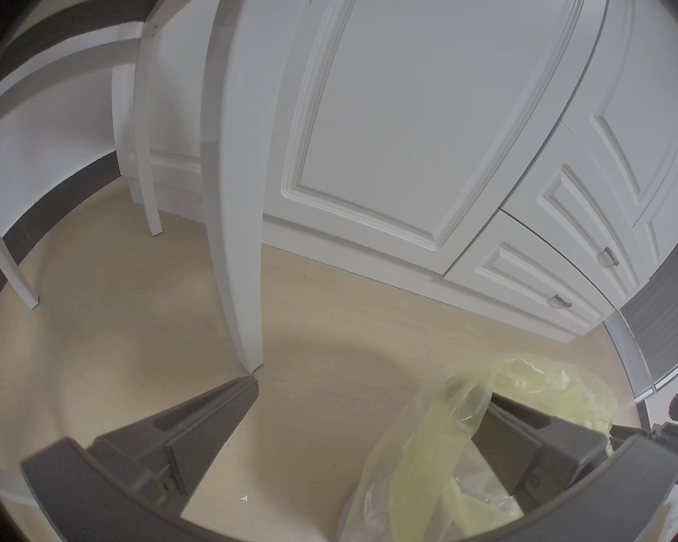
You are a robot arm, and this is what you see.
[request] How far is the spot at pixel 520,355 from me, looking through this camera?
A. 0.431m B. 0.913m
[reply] A
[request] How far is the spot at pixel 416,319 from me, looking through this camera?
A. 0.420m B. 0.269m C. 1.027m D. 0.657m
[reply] A
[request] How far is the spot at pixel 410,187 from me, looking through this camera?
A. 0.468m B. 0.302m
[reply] B
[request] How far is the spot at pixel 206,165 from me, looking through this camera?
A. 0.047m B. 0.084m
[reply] B
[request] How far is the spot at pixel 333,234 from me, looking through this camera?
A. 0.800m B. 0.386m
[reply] B
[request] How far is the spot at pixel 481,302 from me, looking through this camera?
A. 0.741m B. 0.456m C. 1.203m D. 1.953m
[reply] B
